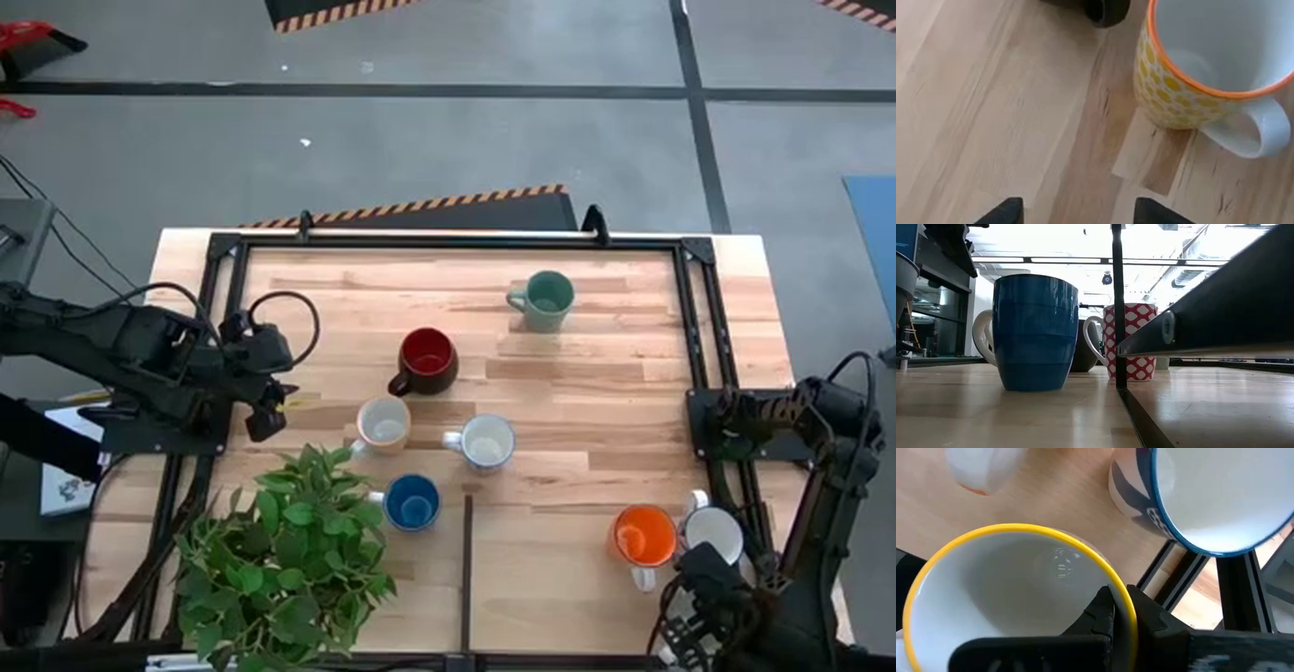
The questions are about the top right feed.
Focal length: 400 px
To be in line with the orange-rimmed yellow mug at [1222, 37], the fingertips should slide 11 centimeters right.
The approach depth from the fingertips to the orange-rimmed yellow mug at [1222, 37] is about 18 centimeters.
